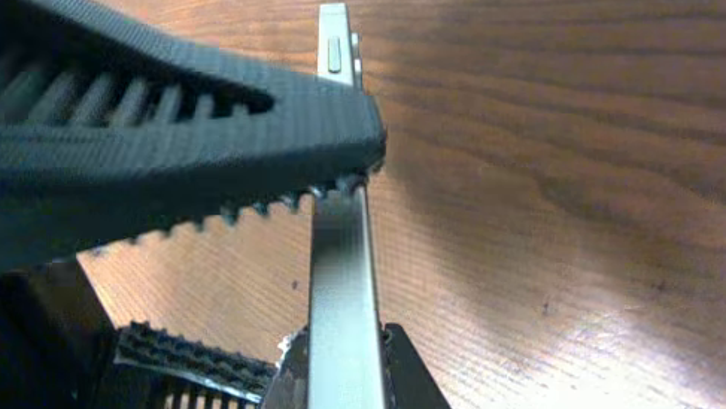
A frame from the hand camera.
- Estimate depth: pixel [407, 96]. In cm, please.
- The depth of pixel [407, 96] is 24.4 centimeters.
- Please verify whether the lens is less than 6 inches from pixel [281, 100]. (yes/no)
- Yes
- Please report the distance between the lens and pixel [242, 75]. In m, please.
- Pixel [242, 75] lies at roughly 0.067 meters from the camera.
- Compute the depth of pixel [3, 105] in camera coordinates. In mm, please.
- Measured from the camera, pixel [3, 105] is 61 millimeters away.
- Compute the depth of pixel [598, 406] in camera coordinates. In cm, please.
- The range from the camera to pixel [598, 406] is 16.5 centimeters.
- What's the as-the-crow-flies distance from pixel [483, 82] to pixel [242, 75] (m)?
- The segment joining pixel [483, 82] and pixel [242, 75] has a length of 0.169 meters.
